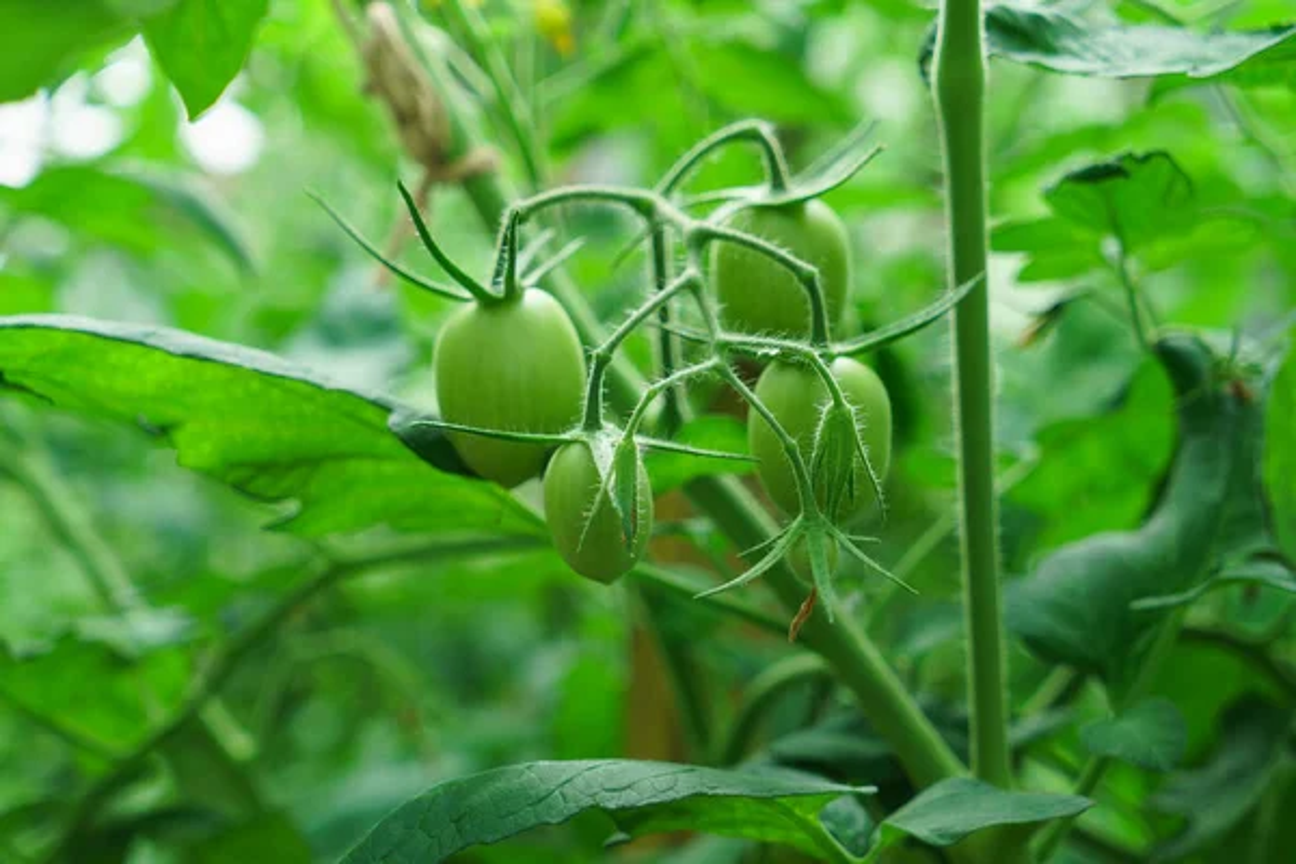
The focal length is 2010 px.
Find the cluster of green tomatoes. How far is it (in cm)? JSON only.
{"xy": [739, 316], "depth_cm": 39.3}
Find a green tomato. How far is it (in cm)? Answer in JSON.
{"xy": [508, 381], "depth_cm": 36.4}
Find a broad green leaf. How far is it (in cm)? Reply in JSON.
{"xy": [1150, 551], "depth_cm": 43.6}
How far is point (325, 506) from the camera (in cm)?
41.2
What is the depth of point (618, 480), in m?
0.34
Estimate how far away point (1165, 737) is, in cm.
40.2
